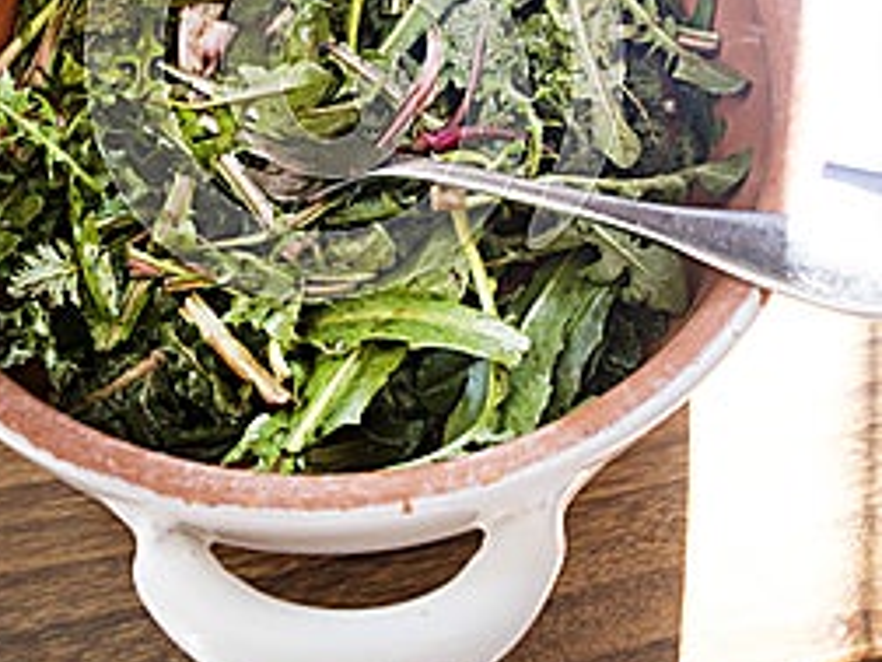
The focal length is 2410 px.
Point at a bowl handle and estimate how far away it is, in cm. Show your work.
Location: (351, 635)
Opposite edges: (159, 625), (540, 607)
Size in the image = √((540 − 159)² + (625 − 607)²) = 381 px
Physical size ≈ 9.5 cm
Distance = focal length × physical size ÷ size in the image = 2410 × 9.5 ÷ 381 = 60.1 cm
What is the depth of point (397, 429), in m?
0.64
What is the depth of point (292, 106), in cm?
66.7
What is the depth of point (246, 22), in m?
0.69
